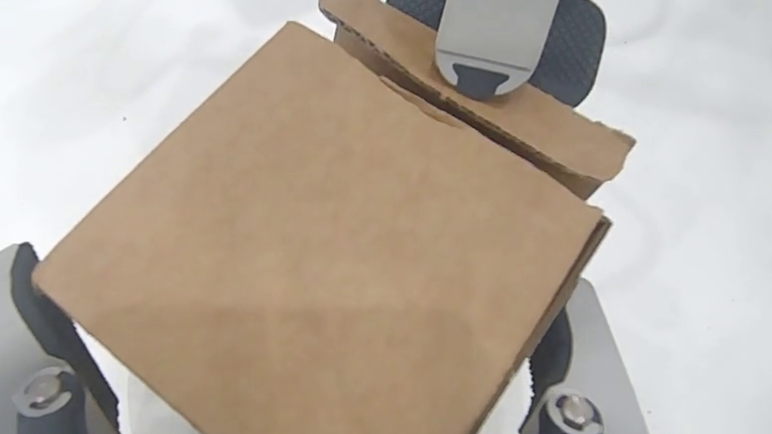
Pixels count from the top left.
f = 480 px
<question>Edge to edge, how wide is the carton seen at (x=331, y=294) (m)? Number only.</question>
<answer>0.085</answer>
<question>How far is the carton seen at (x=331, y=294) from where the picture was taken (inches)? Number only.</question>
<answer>3.6</answer>
